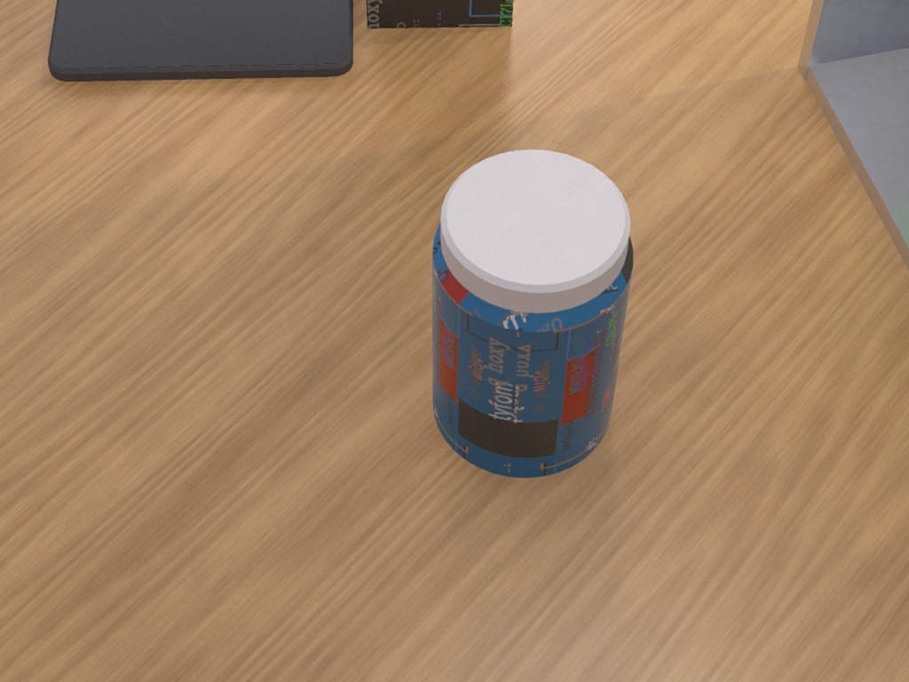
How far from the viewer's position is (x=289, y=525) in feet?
2.15

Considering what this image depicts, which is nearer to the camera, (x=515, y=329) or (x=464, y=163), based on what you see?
(x=515, y=329)

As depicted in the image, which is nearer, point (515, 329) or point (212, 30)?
point (515, 329)

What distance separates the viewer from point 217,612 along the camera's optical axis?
63.1cm

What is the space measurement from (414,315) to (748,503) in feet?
0.53

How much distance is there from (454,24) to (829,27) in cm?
17.8

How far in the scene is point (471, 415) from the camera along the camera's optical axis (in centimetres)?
63.8

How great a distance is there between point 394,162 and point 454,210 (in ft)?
0.60

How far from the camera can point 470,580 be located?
0.64 meters

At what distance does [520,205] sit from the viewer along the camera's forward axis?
594mm

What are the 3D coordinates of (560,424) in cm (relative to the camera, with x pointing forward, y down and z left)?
(63.4, 3.1, -4.0)

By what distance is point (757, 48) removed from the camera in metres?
0.82

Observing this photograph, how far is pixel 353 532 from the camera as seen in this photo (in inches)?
25.68

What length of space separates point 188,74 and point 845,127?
1.004ft

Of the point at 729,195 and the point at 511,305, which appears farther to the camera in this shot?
the point at 729,195

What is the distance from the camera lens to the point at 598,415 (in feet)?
2.13

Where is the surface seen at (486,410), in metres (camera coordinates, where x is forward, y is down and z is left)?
(0.630, 0.026, -0.012)

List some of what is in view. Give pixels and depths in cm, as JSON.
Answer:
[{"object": "jar", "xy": [528, 311], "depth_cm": 58.1}]
